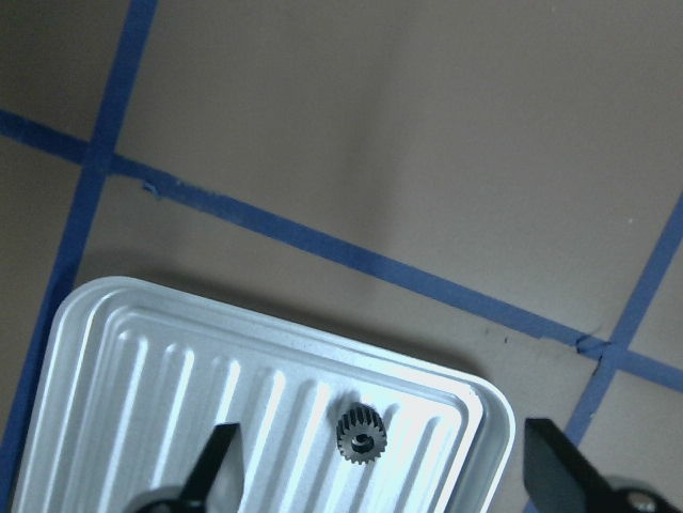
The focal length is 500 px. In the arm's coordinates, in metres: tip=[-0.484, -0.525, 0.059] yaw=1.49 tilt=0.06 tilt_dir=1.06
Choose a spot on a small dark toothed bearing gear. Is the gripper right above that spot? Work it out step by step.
Small dark toothed bearing gear: pixel (361, 435)
Spot straight below the gripper: (363, 368)
Error right in the picture ≈ -0.003 m
Error up in the picture ≈ -0.029 m
Picture right, in the arm's axes = (cos(yaw), sin(yaw)) = (cos(1.49), sin(1.49)) = (0.081, 0.997)
Picture up, in the arm's axes = (-sin(yaw), cos(yaw)) = (-0.997, 0.081)
Move = error right × picture right + error up × picture up = -0.003 × (0.081, 0.997) + (-0.029) × (-0.997, 0.081) = (0.029, -0.005) m
New position = tip + move = (-0.484, -0.525) + (0.029, -0.005) = (-0.455, -0.530) m
Length of the move = √(0.029² + (-0.005)²) = 0.029 m
Lined up (within 0.02 m)? 0.029 ≥ 0.02, so no
